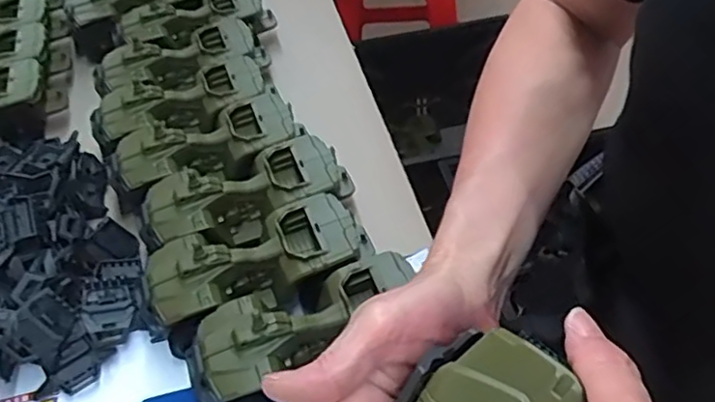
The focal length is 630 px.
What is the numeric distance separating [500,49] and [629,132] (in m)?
0.176

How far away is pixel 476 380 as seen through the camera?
23.0 cm

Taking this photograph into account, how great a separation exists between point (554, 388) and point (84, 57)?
2.548 ft

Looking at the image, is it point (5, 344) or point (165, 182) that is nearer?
point (5, 344)

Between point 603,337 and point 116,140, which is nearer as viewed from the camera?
point 603,337

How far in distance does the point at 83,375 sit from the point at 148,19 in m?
0.419

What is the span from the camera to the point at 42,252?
0.541 meters

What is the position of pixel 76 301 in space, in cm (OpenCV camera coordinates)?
(-23.8, 8.6, 53.7)

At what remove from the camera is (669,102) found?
0.652 feet

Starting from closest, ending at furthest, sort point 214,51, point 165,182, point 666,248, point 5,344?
point 666,248
point 5,344
point 165,182
point 214,51

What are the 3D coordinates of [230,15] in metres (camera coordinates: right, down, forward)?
(-0.152, -0.221, 0.757)

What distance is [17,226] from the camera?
53.7 cm

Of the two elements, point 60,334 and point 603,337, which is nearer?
point 603,337

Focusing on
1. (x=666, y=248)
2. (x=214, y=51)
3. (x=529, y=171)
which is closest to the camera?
(x=666, y=248)

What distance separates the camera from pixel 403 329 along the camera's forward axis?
0.266 meters

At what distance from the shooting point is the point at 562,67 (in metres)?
0.359

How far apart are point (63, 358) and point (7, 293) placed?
0.237ft

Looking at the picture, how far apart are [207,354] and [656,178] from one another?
347 millimetres

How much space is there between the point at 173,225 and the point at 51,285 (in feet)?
0.361

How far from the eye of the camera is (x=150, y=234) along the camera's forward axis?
0.548 meters

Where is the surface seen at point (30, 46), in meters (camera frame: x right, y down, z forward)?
(-0.378, -0.178, 0.731)

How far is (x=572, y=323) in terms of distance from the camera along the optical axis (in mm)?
226

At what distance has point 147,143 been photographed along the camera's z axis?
0.598m
